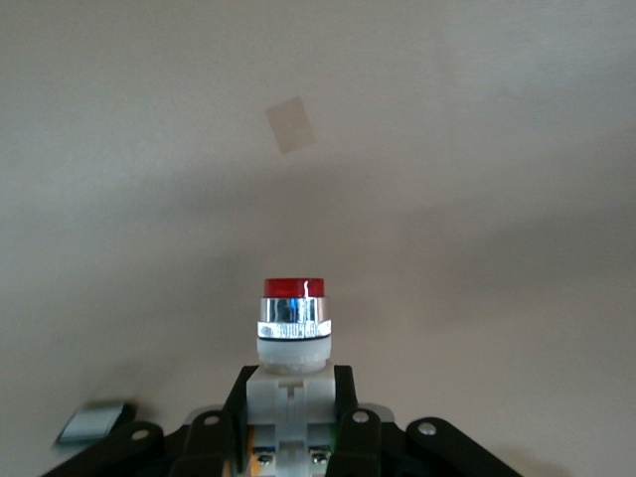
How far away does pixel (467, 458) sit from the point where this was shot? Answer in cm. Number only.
10

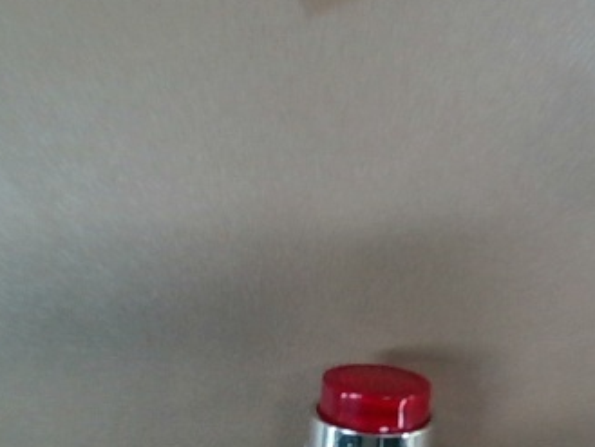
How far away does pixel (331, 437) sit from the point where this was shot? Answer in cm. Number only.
14

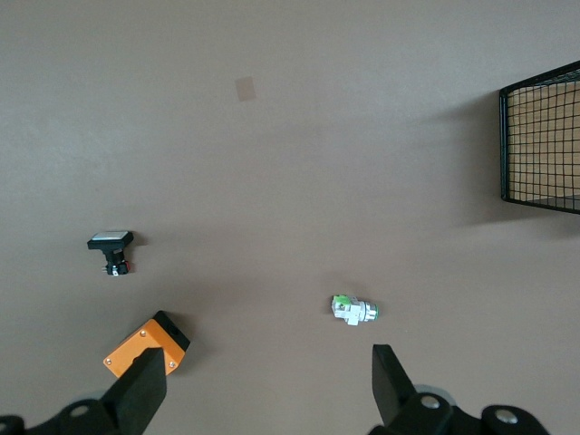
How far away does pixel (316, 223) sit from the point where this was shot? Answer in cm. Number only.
50

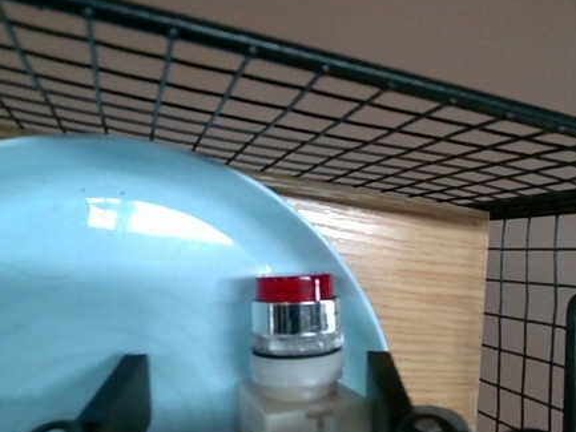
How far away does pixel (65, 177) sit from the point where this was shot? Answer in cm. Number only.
15

